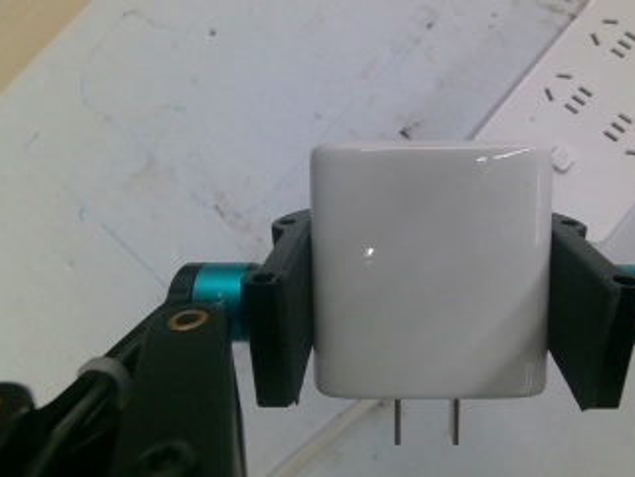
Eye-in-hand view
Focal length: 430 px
[request] Which of the white plug-in charger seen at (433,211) or the power strip could a straight wire from the camera reach only using the longer length?
(A) the power strip
(B) the white plug-in charger
[reply] A
[request] If you spun the picture half a turn, which of the power strip or the white plug-in charger would sit higher in the frame?
(A) the power strip
(B) the white plug-in charger
[reply] B
[request] If a horizontal line swept up the image from its bottom edge, which would it touch first, the white plug-in charger or the power strip?
(A) the power strip
(B) the white plug-in charger
[reply] B
[request] If you cropped inward from the left edge of this photo, which would be cut off first, the power strip or the white plug-in charger?
(A) the power strip
(B) the white plug-in charger
[reply] B
[request] Suppose the power strip leans over sideways onto the white plug-in charger. Which side of the power strip should be propped, left or right, camera's view?
(A) left
(B) right
[reply] A
